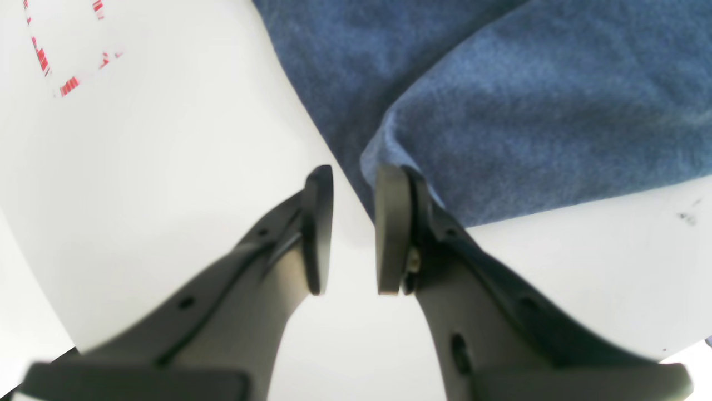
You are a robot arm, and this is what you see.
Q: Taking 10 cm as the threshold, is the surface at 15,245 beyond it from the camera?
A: yep
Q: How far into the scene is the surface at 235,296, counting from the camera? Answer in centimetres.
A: 6.4 cm
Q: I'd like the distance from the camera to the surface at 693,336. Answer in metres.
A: 0.188 m
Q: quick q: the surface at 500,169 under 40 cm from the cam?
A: yep
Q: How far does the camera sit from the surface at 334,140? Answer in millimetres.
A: 194 mm
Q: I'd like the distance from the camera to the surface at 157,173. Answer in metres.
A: 0.237 m
